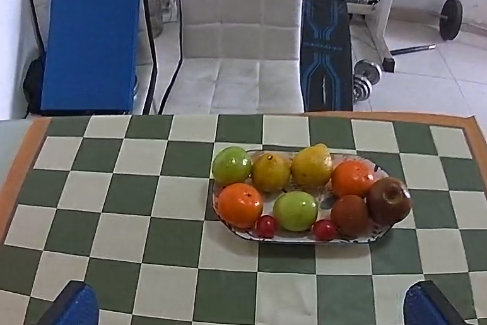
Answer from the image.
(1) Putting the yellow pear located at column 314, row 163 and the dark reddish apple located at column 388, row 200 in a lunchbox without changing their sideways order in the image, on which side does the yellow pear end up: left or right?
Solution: Left.
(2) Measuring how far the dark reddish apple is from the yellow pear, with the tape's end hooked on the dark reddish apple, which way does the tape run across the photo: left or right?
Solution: Left.
